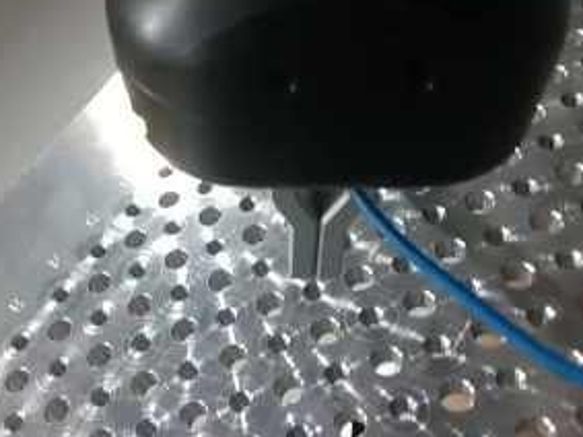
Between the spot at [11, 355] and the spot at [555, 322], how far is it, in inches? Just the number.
6.6
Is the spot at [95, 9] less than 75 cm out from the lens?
no
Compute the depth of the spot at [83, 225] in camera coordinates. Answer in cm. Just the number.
23.0
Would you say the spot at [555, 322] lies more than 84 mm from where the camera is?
yes
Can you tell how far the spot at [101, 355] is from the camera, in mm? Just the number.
194
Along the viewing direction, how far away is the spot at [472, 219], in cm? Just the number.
19.3
